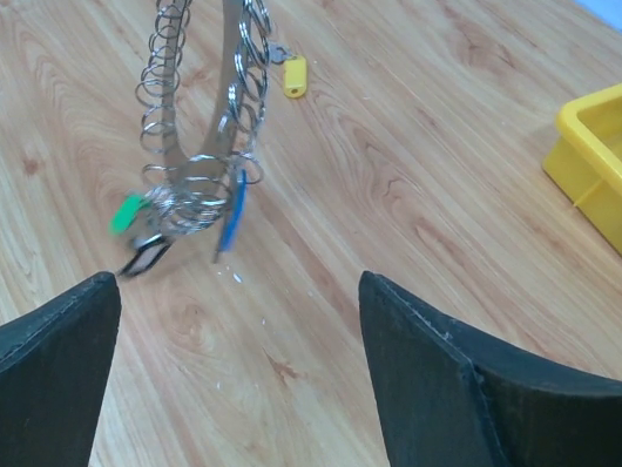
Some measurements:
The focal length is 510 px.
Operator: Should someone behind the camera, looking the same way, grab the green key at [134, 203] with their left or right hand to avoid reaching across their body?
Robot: left
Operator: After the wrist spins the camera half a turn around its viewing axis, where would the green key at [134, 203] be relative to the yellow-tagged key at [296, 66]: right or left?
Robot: right
